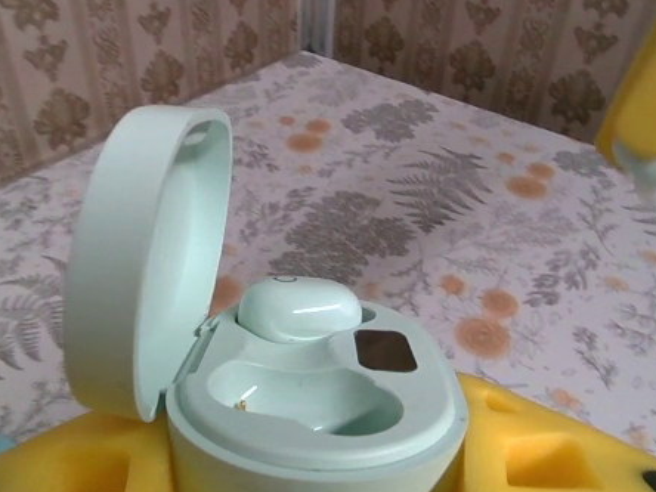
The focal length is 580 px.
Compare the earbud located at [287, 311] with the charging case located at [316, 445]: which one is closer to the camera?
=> It looks like the charging case is nearer.
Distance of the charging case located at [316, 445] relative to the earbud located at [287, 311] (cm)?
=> Around 3.2 cm, point to point.
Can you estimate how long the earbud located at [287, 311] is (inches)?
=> It's about 0.8 in long.
